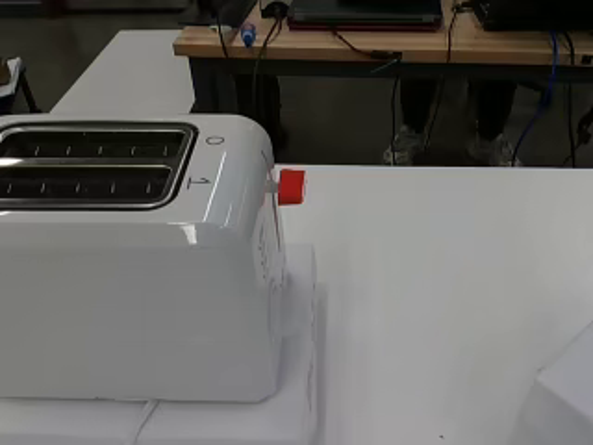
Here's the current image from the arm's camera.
**What is the distance between the point at (258, 219) and the point at (91, 323), measured point to point (cm)?**
14cm

**What is the distance between the point at (466, 38) and the point at (327, 251), measured point to point (cm)?**
66cm

**What is the distance between the point at (549, 316) and the point at (441, 334), measured point to point (cm)?**
11cm

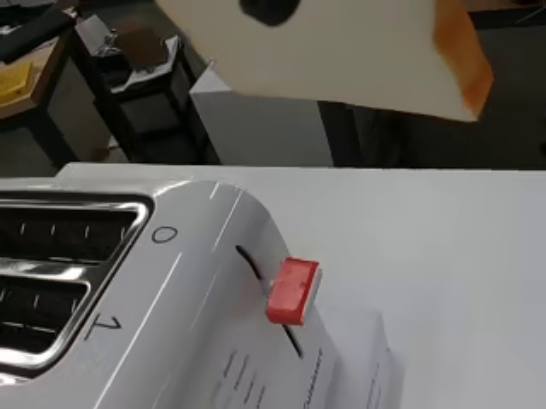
**What is the distance between the point at (77, 275) and the point at (278, 341), measured point to point (cm)?**
11cm

**What is the distance between the point at (246, 135) and the point at (509, 377), measured point to point (cm)?**
133cm

**What is the distance between the point at (383, 239) and the point at (198, 258), measured point to point (cm)?**
30cm

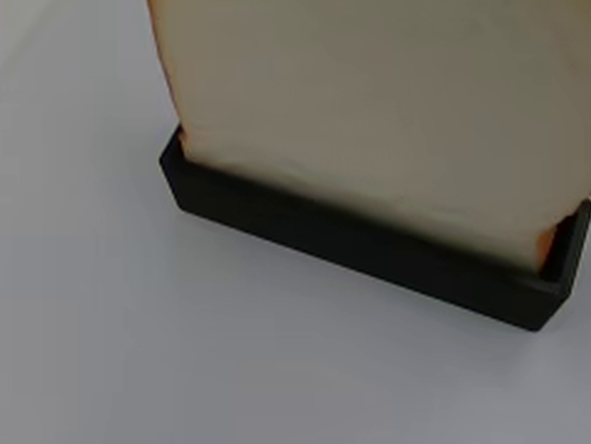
**What is the distance between the point at (143, 280) and the point at (42, 185), measured point to point (cm)?**
5cm

**What is the distance between the point at (6, 334) and the point at (506, 435), measured point to point (cm)?**
14cm

**What is the distance between the point at (418, 47) and the point at (452, 168), measured point to point (cm)?**
4cm

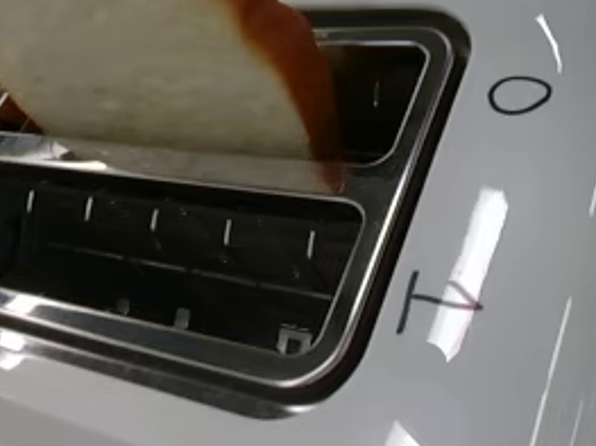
**What is the distance between the point at (327, 1) and the point at (218, 238), measured point to point (cm)?**
7cm

**What is the distance between the point at (44, 182) and the point at (565, 386), measured point to point (cm)?**
16cm

**What is the distance between the point at (232, 408) and the point at (121, 268), measured point to point (cm)?**
9cm

